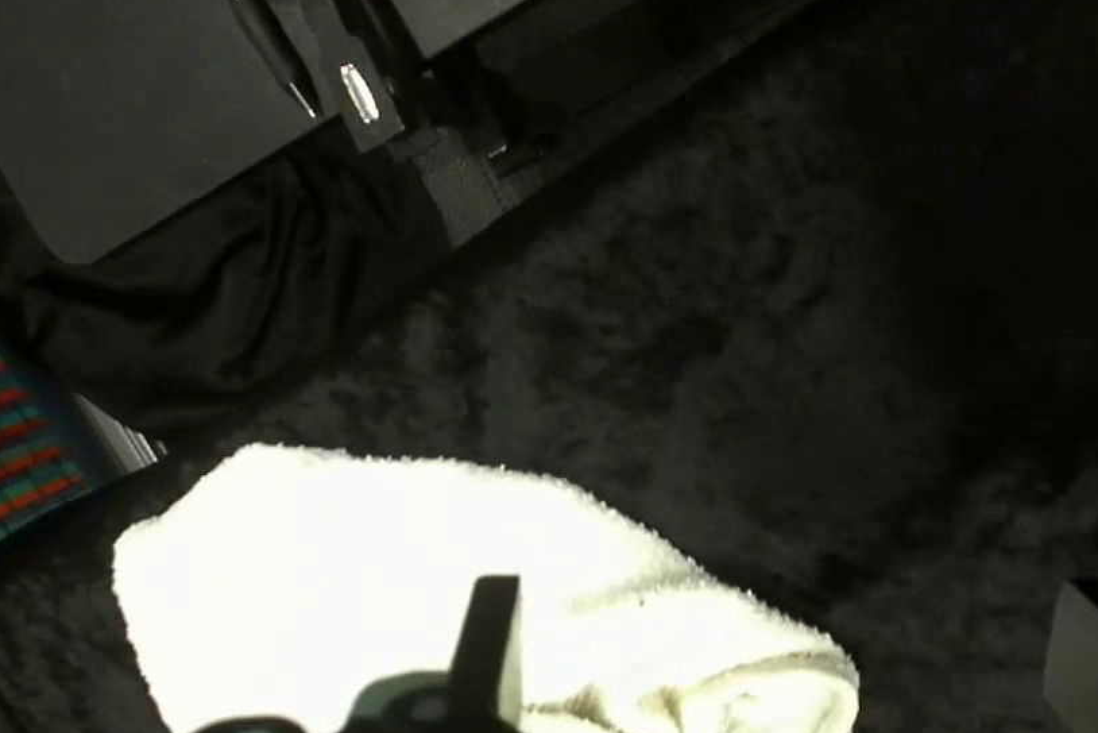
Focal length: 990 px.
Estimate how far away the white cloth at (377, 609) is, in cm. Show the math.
True size ≈ 24.7 cm
Endpoints: (114, 567), (856, 686)
Size in the image = sqrt((856 - 114)^2 + (686 - 567)^2) = 751 px
Distance = focal length * true size / size in the image = 990 * 24.7 / 751 = 32.6 cm
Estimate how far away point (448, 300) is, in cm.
30.3
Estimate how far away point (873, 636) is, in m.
0.303
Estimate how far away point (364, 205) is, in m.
1.281
